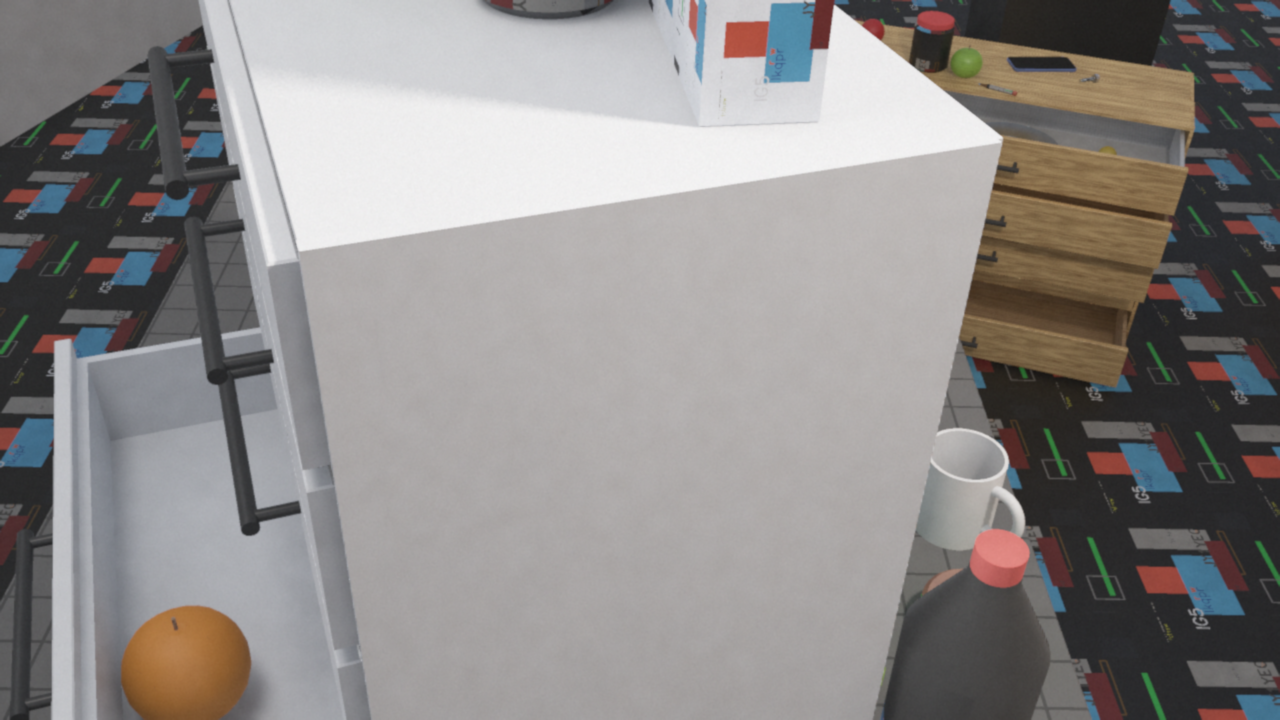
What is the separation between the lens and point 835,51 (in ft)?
1.996

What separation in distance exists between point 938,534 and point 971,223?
635mm

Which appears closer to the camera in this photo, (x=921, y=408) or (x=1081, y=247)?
(x=921, y=408)

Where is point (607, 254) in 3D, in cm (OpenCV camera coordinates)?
(-1.3, -4.2, 49.7)

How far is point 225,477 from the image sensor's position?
3.318 feet

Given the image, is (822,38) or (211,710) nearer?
(822,38)

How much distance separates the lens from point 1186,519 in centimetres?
248.9

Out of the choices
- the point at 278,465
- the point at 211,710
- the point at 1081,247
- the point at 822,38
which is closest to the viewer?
the point at 822,38

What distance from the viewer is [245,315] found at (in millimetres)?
1405

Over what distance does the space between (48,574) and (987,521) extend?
2.713 ft

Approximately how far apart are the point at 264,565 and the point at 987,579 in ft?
1.732

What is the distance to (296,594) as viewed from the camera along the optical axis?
2.999 feet

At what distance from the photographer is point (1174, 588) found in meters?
2.338

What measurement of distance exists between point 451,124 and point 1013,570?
0.397m

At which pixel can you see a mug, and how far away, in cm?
(961, 499), 110.7 cm

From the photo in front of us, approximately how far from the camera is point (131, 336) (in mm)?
2870

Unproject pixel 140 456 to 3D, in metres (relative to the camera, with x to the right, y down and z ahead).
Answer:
(-0.408, 0.079, 1.028)

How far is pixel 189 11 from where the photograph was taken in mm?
4233
